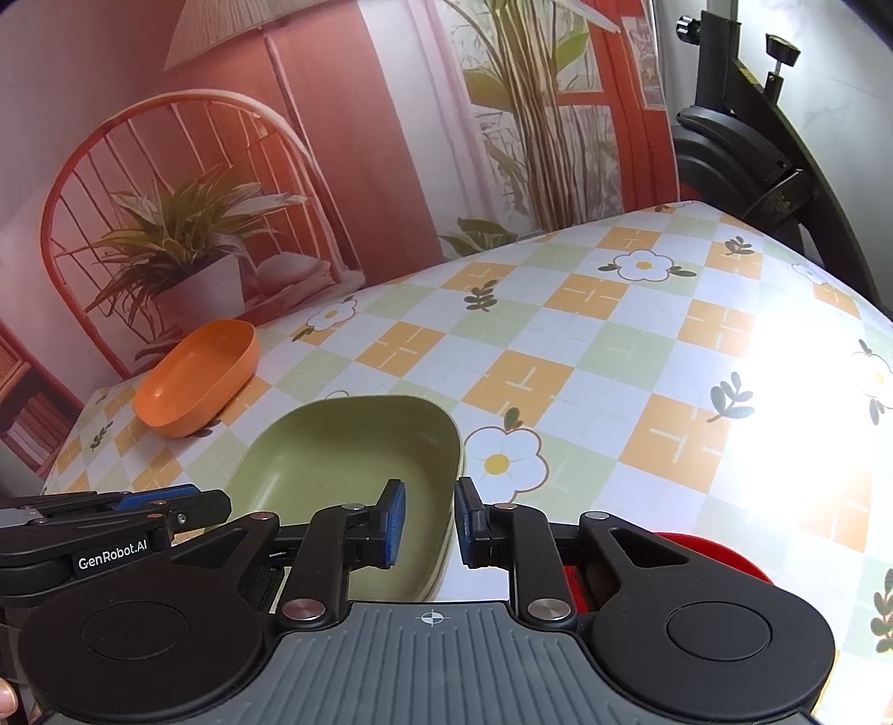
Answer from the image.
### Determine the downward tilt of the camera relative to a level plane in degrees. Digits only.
39

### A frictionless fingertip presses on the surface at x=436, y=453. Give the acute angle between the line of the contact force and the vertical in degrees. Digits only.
45

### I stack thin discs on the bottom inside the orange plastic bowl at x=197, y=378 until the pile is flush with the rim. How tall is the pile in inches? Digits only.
1.1

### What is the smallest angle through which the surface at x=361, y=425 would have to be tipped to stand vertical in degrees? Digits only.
33

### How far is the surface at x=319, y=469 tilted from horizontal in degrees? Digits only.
12

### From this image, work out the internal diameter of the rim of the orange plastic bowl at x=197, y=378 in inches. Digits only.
5.8

